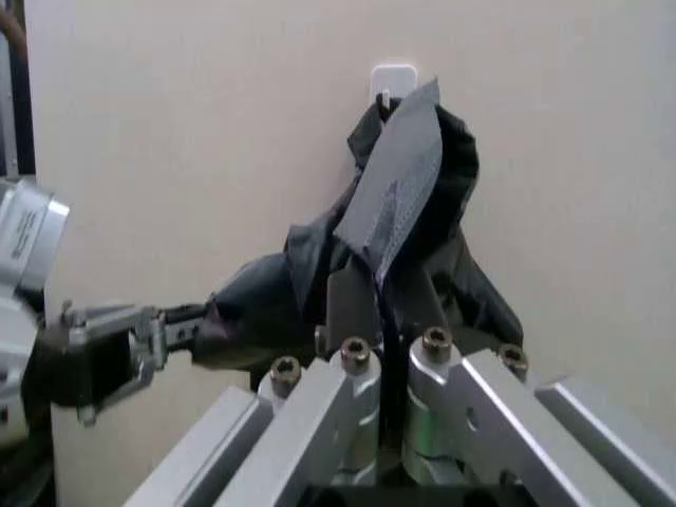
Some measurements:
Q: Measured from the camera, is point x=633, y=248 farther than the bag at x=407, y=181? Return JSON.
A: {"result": true}
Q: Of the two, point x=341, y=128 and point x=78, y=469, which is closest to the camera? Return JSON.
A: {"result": "point x=341, y=128"}
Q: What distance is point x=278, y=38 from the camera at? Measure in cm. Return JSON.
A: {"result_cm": 40.8}
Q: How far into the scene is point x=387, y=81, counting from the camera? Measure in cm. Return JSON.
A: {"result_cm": 36.5}
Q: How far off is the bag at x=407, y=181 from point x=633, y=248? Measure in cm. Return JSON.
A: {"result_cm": 32.1}
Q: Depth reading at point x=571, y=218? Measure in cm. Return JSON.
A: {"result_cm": 32.6}
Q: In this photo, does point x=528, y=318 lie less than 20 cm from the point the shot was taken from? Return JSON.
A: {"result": false}
